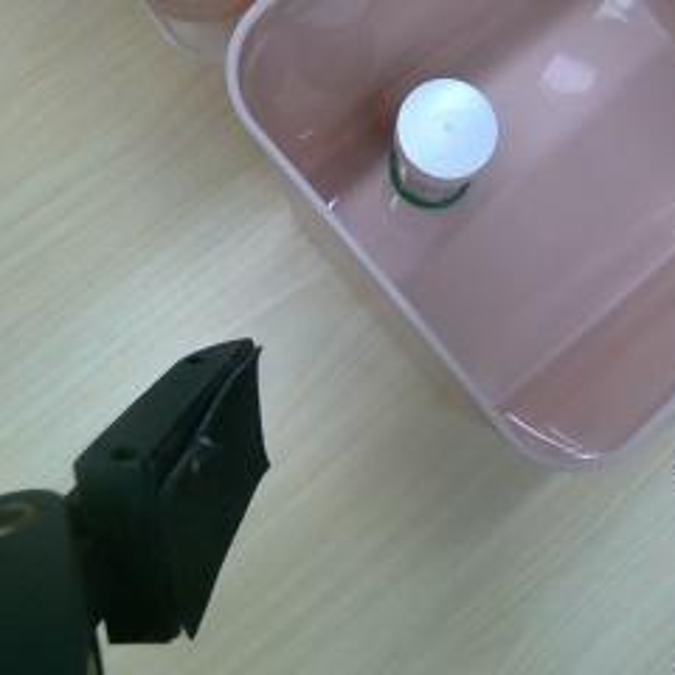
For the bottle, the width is 38 mm.
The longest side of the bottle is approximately 58 mm.
